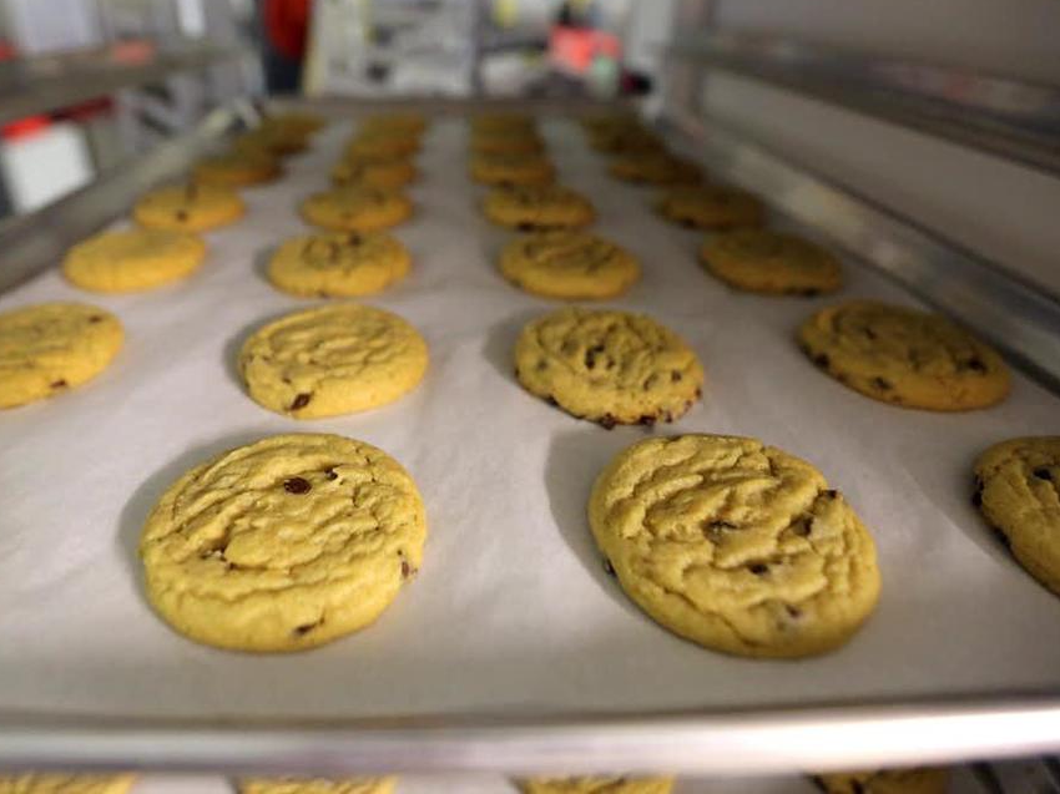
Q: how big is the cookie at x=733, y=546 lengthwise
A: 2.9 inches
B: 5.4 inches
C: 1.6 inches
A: A
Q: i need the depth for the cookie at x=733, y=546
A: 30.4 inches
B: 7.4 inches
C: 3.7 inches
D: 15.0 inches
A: B
